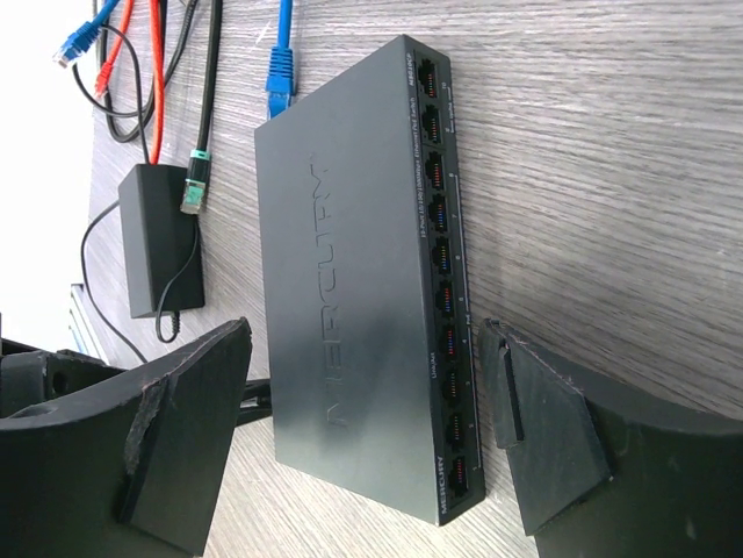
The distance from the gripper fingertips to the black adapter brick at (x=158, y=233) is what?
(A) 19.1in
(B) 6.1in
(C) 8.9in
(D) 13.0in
(C)
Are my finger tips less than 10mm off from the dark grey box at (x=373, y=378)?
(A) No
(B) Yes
(A)
